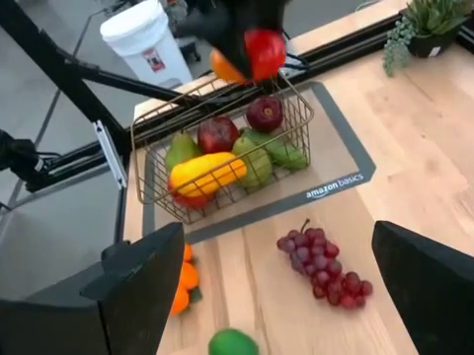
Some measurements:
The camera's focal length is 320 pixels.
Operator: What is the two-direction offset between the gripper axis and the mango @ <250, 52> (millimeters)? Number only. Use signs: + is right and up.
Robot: -8, 64
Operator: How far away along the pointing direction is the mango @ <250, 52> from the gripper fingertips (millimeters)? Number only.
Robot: 313
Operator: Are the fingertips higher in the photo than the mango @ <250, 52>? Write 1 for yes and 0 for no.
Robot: 0
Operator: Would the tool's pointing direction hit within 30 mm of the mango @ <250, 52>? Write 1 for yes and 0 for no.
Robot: 0
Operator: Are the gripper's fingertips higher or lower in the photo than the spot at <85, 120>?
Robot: lower
